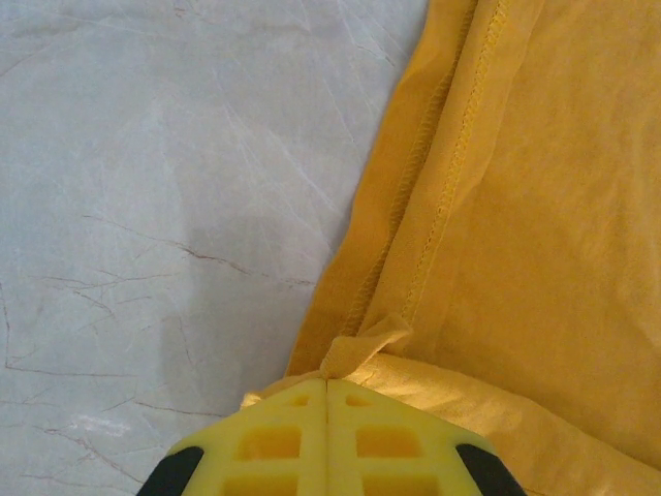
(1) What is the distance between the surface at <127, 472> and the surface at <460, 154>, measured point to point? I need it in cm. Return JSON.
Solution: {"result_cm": 15.7}
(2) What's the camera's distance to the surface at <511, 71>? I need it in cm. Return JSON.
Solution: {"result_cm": 15.5}
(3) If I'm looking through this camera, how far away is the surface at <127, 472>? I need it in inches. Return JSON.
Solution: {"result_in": 5.2}
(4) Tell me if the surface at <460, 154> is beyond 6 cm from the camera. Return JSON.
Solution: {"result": true}
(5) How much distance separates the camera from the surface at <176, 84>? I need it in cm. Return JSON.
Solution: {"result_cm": 13.5}
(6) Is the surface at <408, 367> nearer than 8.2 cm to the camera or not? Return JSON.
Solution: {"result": false}
